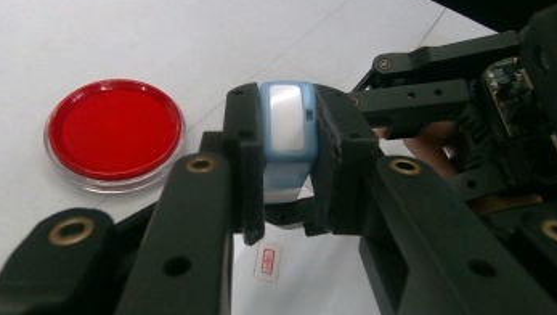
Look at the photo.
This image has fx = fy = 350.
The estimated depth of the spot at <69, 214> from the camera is 6.3 centimeters.
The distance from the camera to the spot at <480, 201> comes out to 13.0 centimeters.
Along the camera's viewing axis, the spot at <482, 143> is 14.0 centimeters out.
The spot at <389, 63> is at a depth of 14.9 centimeters.
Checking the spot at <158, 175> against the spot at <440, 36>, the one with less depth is the spot at <158, 175>.
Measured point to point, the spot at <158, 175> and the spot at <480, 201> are 16.1 centimeters apart.
